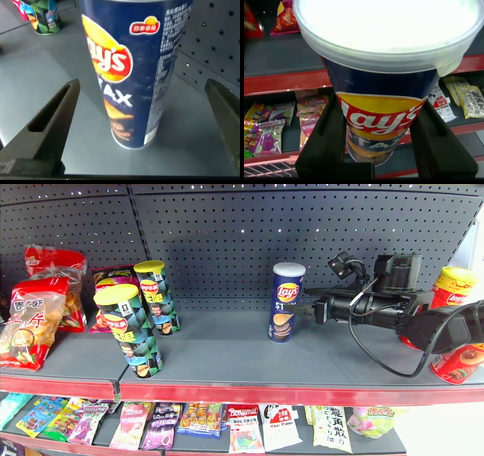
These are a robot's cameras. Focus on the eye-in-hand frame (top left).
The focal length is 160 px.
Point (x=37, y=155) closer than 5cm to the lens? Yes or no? no
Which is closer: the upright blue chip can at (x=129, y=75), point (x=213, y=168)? the upright blue chip can at (x=129, y=75)
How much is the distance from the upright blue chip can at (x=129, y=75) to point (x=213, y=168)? about 19.3cm
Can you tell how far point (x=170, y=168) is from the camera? about 21.1cm
